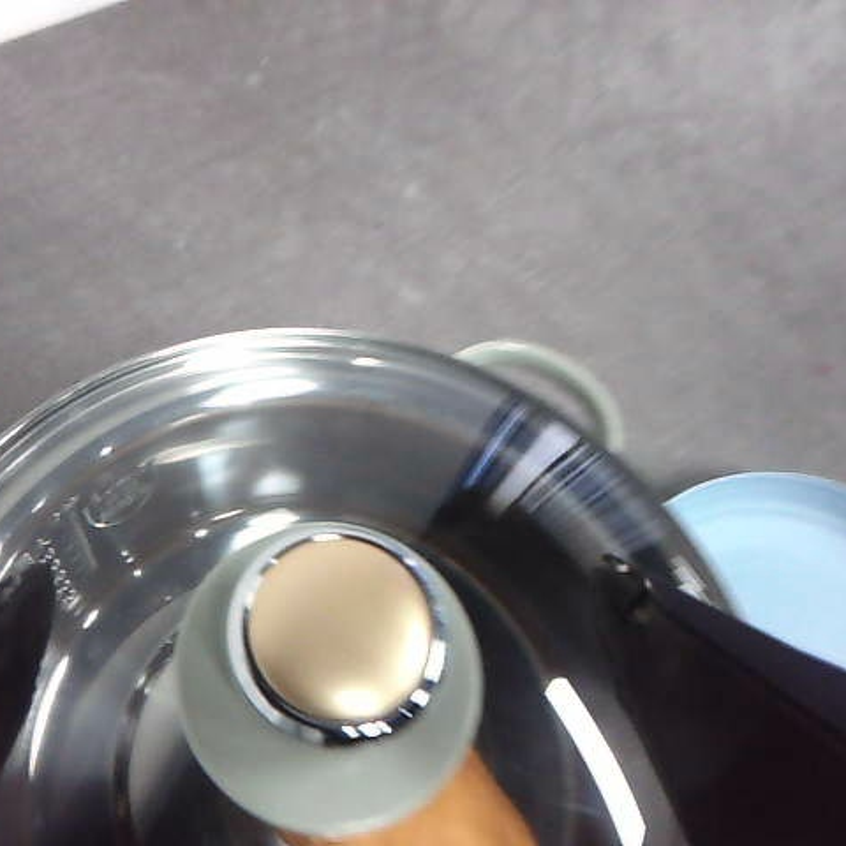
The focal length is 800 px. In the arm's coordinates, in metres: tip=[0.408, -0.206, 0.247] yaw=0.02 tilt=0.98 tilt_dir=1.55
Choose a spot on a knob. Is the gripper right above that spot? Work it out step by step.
Knob: pixel (341, 677)
Spot straight below the gripper: (317, 667)
Offset right in the picture ≈ 0.005 m
Offset up in the picture ≈ -0.002 m
Picture right, in the arm's axes = (cos(yaw), sin(yaw)) = (cos(0.02), sin(0.02)) = (1.000, 0.020)
Picture up, in the arm's axes = (-sin(yaw), cos(yaw)) = (-0.020, 1.000)
Move = offset right × picture right + offset up × picture up = 0.005 × (1.000, 0.020) + (-0.002) × (-0.020, 1.000) = (0.005, -0.002) m
Target = tip + move = (0.408, -0.206) + (0.005, -0.002) = (0.413, -0.208) m
Length of the move = √(0.005² + (-0.002)²) = 0.005 m
Lined up (within 0.02 m)? 0.005 < 0.02, so yes
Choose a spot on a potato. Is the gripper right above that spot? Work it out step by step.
Potato: pixel (455, 820)
Spot straight below the gripper: (317, 667)
Offset right in the picture ≈ 0.045 m
Offset up in the picture ≈ -0.012 m
Picture right, in the arm's axes = (cos(yaw), sin(yaw)) = (cos(0.02), sin(0.02)) = (1.000, 0.020)
Picture up, in the arm's axes = (-sin(yaw), cos(yaw)) = (-0.020, 1.000)
Move = offset right × picture right + offset up × picture up = 0.045 × (1.000, 0.020) + (-0.012) × (-0.020, 1.000) = (0.045, -0.011) m
Target = tip + move = (0.408, -0.206) + (0.045, -0.011) = (0.453, -0.217) m
Length of the move = √(0.045² + (-0.011)²) = 0.046 m
Lined up (within 0.02 m)? 0.046 ≥ 0.02, so no
